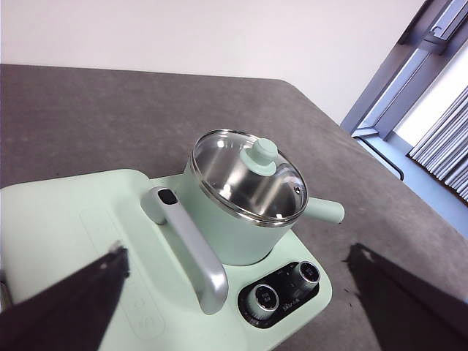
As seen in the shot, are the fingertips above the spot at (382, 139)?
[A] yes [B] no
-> B
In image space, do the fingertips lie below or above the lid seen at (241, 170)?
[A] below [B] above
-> A
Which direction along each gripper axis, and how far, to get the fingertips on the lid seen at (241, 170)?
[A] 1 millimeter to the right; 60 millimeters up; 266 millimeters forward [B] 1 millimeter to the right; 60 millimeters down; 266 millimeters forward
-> B
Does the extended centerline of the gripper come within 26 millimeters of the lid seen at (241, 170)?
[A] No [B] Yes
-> A
